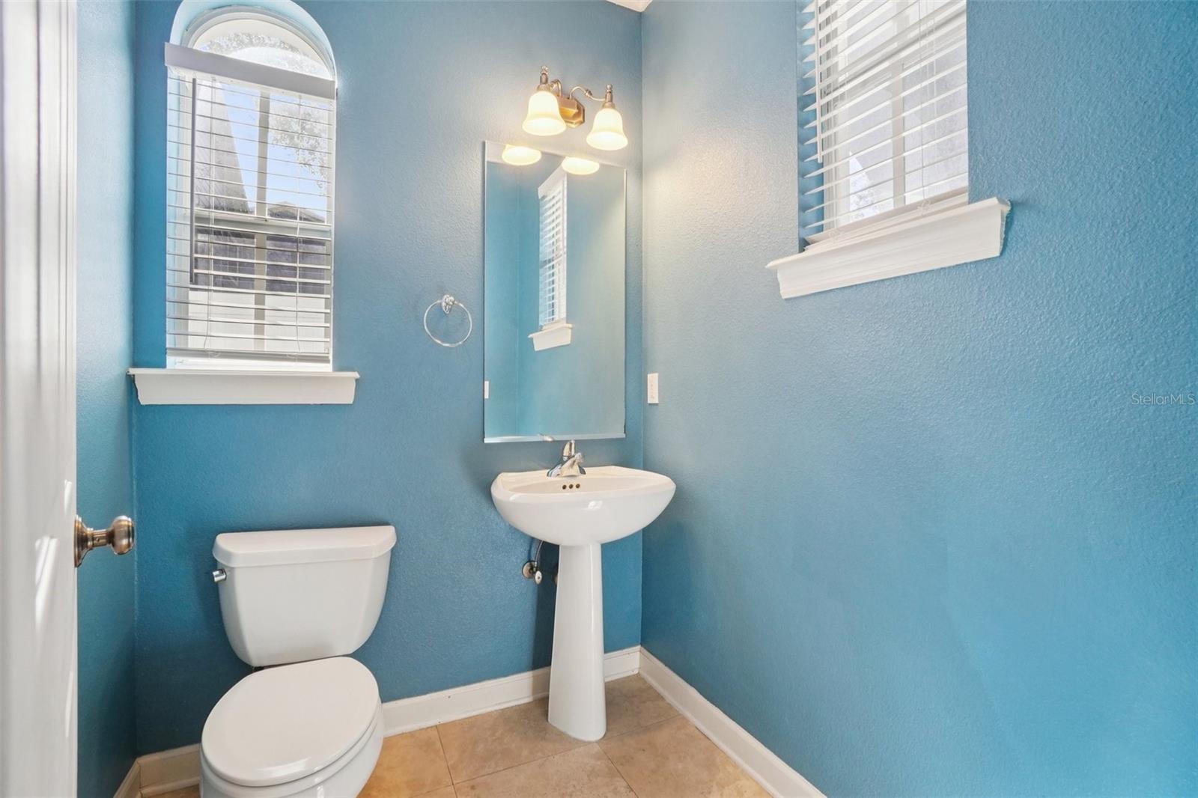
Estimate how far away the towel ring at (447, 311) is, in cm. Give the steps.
Edges: (448, 293), (448, 348)
True size ~ 18.7 cm
Size in the image = 348 - 293 = 55 px
Focal length ~ 500 px
Distance = focal length * true size / size in the image = 500 * 18.7 / 55 = 170.0 cm
